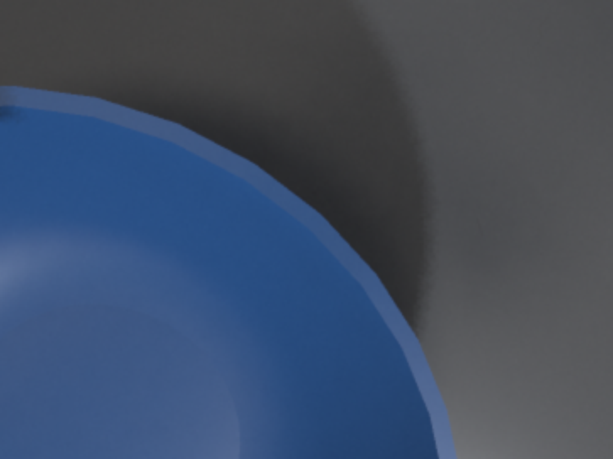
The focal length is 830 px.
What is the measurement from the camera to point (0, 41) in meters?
0.18

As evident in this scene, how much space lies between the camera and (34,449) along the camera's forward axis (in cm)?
18.7

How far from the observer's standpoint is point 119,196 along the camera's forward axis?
16.3cm

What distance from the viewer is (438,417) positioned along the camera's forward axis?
13.7 centimetres

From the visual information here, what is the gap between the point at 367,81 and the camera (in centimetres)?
17.3

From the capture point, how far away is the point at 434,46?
171 mm

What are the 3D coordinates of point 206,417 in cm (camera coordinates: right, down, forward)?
(-2.2, 4.2, 18.3)

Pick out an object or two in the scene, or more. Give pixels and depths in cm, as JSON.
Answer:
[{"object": "bowl", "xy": [130, 399], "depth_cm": 18.3}]

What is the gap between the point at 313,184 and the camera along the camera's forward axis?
17.7 centimetres

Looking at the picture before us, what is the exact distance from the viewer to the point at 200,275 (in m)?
0.17

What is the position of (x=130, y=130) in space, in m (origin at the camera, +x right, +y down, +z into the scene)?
(-0.028, -0.015, 0.135)
